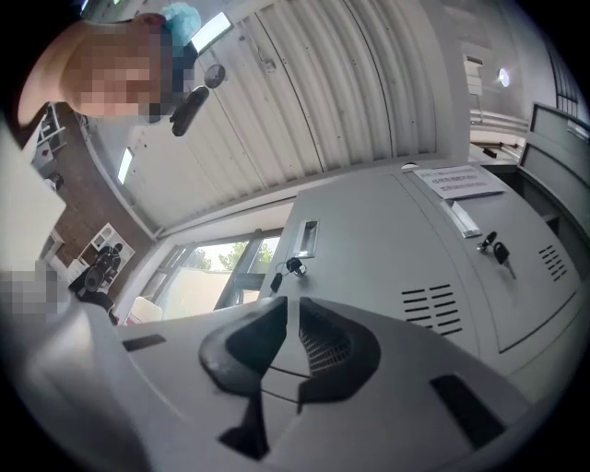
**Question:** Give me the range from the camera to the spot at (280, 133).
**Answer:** Somewhere near 1.17m.

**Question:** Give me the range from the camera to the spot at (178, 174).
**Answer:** Somewhere near 1.68m.

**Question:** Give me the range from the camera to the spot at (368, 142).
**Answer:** Somewhere near 1.07m.

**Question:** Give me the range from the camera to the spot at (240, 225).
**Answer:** Somewhere near 1.74m.

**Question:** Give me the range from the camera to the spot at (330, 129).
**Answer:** Somewhere near 1.07m.

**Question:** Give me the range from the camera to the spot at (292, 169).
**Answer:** Somewhere near 1.41m.

